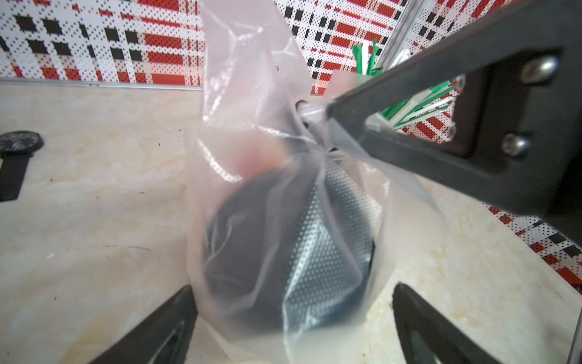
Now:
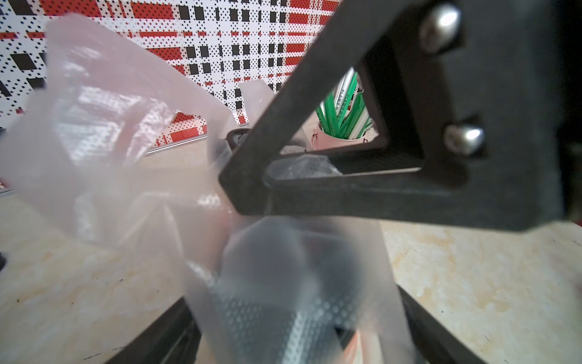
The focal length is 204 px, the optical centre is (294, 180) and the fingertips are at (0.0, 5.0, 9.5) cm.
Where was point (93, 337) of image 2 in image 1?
[113, 231]
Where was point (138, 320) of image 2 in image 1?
[152, 229]
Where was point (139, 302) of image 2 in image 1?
[156, 216]
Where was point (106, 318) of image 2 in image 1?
[126, 218]
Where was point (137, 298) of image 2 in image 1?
[155, 212]
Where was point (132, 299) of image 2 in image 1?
[150, 211]
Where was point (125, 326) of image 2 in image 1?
[141, 231]
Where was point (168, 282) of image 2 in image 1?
[184, 207]
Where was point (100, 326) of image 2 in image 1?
[120, 224]
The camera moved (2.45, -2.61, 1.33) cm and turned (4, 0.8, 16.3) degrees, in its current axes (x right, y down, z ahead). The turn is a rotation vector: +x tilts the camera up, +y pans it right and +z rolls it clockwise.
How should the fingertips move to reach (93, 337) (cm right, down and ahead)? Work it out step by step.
Same point in image 1: (113, 231)
Lens distortion: small, but non-square pixels can throw off triangulation
Depth ≈ 21.7 cm
Right of the camera ≈ -21.4 cm
Down from the camera ≈ 15.7 cm
Offset = (right, down, depth) - fingertips = (-21.4, 15.7, 21.7) - (0.0, 5.0, 9.5) = (-21.4, 10.7, 12.2) cm
Between the fingers? no
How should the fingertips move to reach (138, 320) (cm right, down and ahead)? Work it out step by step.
Same point in image 1: (152, 229)
Lens distortion: small, but non-square pixels can throw off triangulation
Depth ≈ 23.1 cm
Right of the camera ≈ -17.7 cm
Down from the camera ≈ 14.9 cm
Offset = (right, down, depth) - fingertips = (-17.7, 14.9, 23.1) - (0.0, 5.0, 9.5) = (-17.7, 9.9, 13.6) cm
Between the fingers? no
